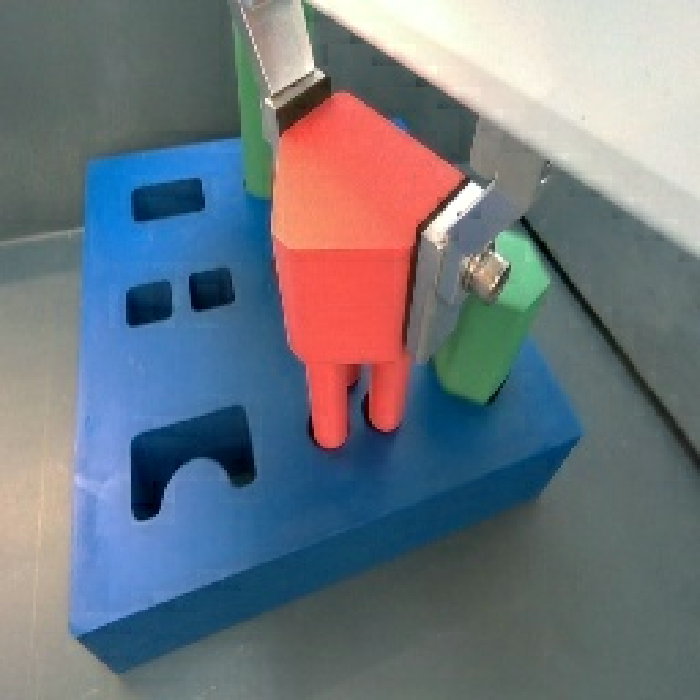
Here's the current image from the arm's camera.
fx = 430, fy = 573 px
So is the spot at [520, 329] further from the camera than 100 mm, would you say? yes
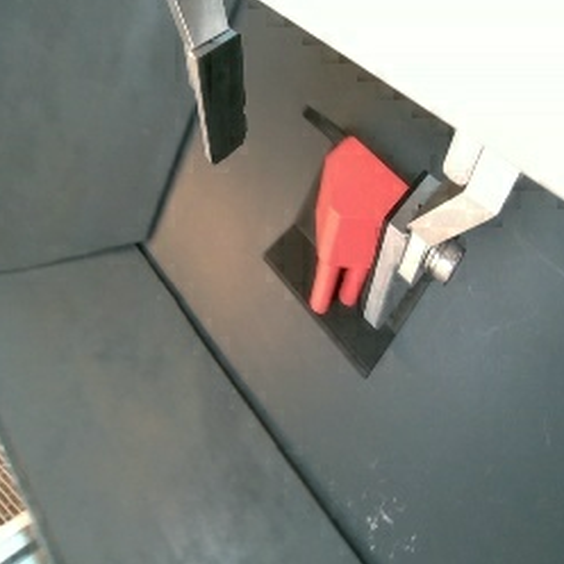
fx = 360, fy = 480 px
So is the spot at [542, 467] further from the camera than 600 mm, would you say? no
